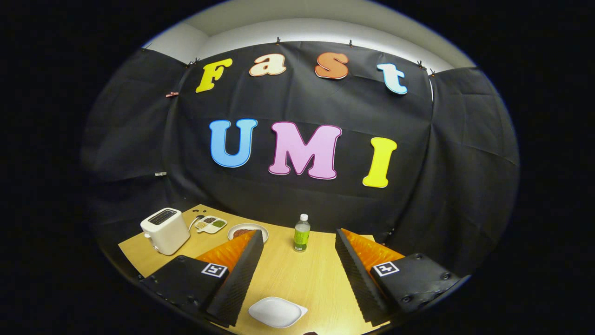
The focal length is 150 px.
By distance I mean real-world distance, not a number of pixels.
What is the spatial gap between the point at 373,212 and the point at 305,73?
103.4 cm

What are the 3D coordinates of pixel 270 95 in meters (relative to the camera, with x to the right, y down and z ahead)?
(-0.179, -0.504, 0.743)

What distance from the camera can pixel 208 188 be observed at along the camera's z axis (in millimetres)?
931

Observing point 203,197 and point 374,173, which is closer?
point 374,173

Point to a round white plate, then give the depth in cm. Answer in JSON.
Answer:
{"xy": [248, 226], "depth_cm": 76.1}

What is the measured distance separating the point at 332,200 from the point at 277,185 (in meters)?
0.329

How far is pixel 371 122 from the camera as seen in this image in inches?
28.65

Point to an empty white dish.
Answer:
(277,311)

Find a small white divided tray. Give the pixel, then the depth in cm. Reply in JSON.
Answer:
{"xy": [211, 224], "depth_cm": 71.1}

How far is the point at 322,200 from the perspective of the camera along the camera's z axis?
0.849 m

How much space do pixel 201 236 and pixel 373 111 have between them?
119.6 cm

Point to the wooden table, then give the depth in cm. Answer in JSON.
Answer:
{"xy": [297, 279], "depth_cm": 43.6}

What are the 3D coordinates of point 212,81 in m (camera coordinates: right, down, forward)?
(-0.640, -0.751, 0.747)

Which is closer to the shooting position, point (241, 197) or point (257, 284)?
point (257, 284)

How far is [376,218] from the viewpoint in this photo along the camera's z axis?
0.844m

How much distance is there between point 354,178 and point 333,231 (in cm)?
41.2

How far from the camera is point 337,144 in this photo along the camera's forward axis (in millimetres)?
773

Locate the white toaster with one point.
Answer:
[165, 230]

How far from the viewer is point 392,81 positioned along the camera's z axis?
25.40 inches

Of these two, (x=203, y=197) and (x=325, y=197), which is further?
(x=203, y=197)

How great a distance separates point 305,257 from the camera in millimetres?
582

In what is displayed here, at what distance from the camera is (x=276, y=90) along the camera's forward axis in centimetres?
73.2
